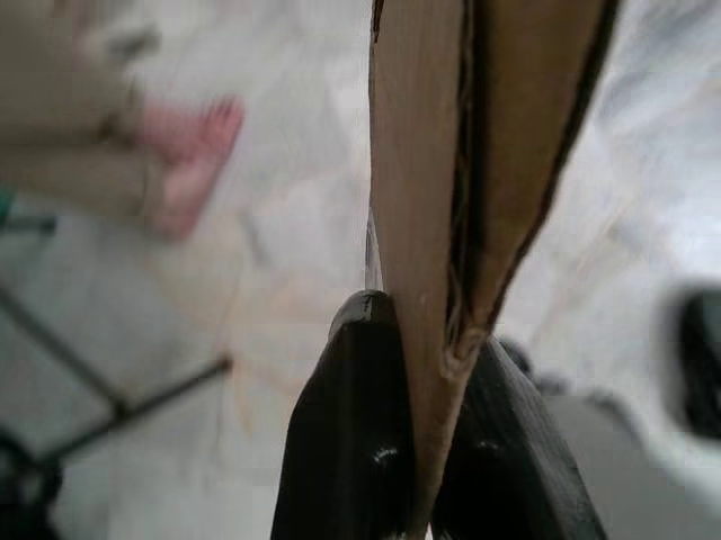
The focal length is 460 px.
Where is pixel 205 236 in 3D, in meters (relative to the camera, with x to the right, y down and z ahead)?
(-0.276, -0.059, 0.801)

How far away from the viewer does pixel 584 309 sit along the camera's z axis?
601 millimetres

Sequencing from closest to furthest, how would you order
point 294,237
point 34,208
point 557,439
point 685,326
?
point 557,439 → point 685,326 → point 294,237 → point 34,208

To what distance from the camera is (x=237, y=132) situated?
0.763 metres

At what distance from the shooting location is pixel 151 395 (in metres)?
0.818

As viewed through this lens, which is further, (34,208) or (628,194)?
(34,208)

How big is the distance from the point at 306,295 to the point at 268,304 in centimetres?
7.4

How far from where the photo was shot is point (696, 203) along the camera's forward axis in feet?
1.924

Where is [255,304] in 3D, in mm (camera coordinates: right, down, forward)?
(-180, 56, 763)

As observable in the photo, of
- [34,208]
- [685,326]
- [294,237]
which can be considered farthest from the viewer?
[34,208]

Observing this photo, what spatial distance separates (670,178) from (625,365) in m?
0.252

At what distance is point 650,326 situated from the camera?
57.8 cm

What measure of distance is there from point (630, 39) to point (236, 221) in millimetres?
650

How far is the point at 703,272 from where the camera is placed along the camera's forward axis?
22.53 inches

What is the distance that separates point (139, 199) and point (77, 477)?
0.539 metres

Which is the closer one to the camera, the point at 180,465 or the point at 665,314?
the point at 665,314

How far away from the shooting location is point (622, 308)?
1.937 ft

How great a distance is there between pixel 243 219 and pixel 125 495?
0.539 metres

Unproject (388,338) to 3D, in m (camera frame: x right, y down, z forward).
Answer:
(0.004, 0.010, 0.069)

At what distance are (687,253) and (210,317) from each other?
71.8 cm

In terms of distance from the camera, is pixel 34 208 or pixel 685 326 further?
pixel 34 208

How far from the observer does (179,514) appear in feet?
2.598

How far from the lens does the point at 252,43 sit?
79.4 cm
